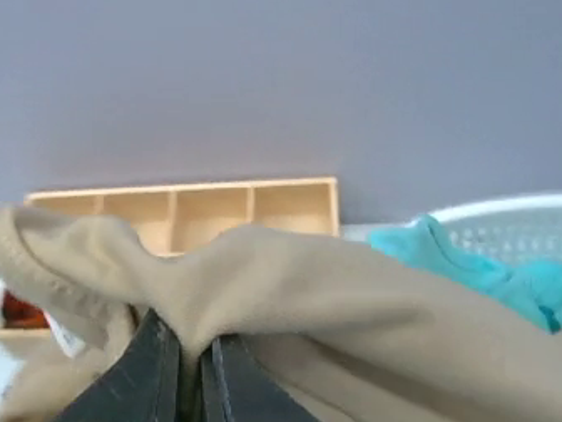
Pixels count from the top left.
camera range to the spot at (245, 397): 0.089 meters
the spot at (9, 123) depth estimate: 0.572 meters
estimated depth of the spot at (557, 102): 0.553 meters
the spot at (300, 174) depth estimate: 0.630 meters
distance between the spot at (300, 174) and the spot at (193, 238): 0.119 meters
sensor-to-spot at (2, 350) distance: 0.607 meters
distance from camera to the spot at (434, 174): 0.629 meters
